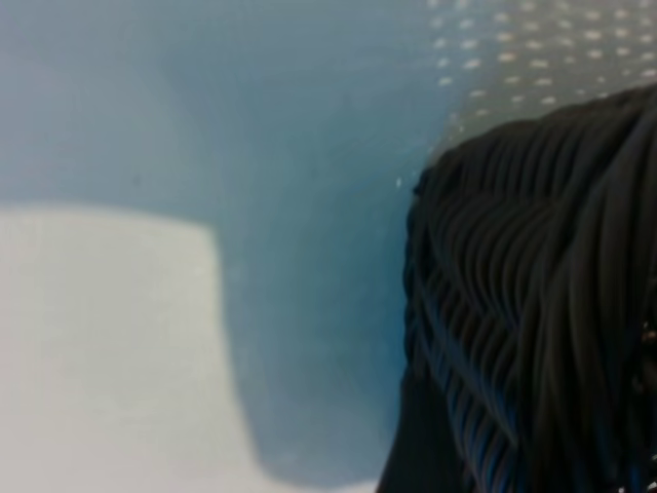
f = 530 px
- Find the depth of the spot at pixel (29,389). (Unit: cm)
- around 10.1 centimetres
- Estimate depth: the spot at pixel (349,228). (Unit: cm)
- around 11.3 centimetres
- In this photo, does the spot at pixel (265,359) lie less than 23 centimetres from the point the shot was taken from? Reply YES or NO.
- YES
- Which is further into the scene, the spot at pixel (220,113) or the spot at pixel (249,353)?
- the spot at pixel (249,353)
- Along the viewing direction, how far away is the spot at pixel (144,330) in cm?
- around 10.5 centimetres
- From this vantage point, how far off is the spot at pixel (453,41) in cm?
- around 10.5 centimetres
- What's the distance between the spot at pixel (265,359) and the spot at pixel (249,353) in cm?
- around 0.4 centimetres
